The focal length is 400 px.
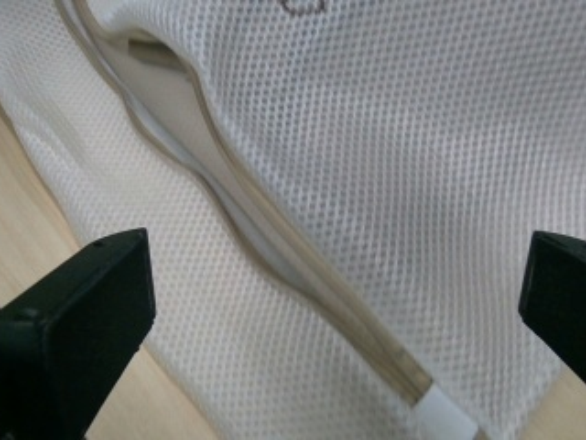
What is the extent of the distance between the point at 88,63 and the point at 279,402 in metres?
0.23

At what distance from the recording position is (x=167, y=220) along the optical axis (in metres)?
0.21

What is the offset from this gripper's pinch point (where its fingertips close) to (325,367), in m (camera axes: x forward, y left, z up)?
(0.060, -0.003, -0.056)

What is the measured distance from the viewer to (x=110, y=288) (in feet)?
0.25

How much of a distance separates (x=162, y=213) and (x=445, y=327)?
0.495 feet

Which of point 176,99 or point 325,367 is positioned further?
point 176,99

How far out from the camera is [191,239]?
0.20 m

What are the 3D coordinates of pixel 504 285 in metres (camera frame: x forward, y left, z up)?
(0.181, -0.098, -0.030)

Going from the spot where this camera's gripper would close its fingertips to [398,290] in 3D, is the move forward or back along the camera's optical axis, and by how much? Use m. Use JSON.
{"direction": "forward", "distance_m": 0.065}

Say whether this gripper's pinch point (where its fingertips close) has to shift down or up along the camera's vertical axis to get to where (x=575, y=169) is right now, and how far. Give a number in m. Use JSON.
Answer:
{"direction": "up", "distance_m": 0.034}

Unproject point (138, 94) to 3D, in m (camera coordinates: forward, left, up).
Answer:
(0.243, 0.094, 0.076)

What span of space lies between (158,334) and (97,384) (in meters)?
0.13

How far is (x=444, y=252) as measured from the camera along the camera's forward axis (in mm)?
184

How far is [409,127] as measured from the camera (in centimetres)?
19.1

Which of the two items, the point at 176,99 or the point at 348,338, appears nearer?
the point at 348,338

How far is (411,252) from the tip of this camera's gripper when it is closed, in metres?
0.08

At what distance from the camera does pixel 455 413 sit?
0.545 feet

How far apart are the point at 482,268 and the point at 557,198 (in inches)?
2.20

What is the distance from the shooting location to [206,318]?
0.19 m

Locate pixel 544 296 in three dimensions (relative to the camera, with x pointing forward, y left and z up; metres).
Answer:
(0.087, -0.056, -0.017)

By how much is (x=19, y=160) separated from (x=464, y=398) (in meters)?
0.28

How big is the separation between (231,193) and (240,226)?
19 millimetres

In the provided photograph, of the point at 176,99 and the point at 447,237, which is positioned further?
the point at 176,99

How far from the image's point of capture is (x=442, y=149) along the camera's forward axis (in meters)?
0.19

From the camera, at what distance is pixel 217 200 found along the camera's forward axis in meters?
0.21
